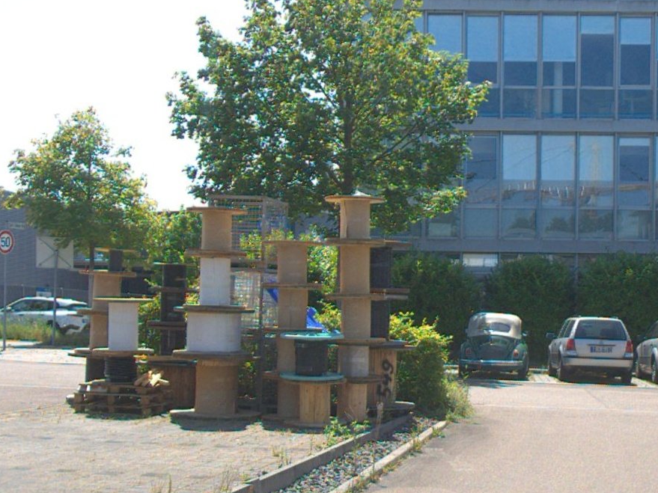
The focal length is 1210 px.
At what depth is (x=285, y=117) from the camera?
27.4m

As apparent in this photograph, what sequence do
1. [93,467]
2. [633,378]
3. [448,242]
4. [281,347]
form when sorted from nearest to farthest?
[93,467]
[281,347]
[633,378]
[448,242]

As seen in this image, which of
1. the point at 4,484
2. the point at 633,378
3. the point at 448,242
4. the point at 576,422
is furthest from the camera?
the point at 448,242

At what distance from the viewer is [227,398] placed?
15912 mm

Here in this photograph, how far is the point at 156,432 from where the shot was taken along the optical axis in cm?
1406

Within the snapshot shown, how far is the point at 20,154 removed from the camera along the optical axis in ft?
123

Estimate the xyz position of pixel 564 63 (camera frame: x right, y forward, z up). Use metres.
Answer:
(7.54, 38.64, 5.60)

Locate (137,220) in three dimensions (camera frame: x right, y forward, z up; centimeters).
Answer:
(-593, 3843, 75)

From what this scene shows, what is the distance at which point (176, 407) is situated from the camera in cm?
1671

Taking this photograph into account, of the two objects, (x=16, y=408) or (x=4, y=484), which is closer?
(x=4, y=484)

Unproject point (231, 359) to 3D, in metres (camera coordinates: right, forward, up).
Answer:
(-1.25, 15.64, -1.39)

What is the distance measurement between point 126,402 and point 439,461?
17.0 ft

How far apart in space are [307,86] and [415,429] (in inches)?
633

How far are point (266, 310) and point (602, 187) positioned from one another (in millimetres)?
23003

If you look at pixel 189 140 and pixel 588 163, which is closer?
pixel 189 140

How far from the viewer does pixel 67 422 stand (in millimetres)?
14989

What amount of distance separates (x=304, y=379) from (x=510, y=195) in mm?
24034

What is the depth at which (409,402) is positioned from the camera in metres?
17.6

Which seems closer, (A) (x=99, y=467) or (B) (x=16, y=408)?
(A) (x=99, y=467)

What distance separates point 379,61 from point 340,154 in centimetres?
221

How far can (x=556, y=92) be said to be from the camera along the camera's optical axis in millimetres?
38506

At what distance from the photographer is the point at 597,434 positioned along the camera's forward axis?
15.6 meters

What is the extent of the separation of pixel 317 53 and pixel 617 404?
11.3m
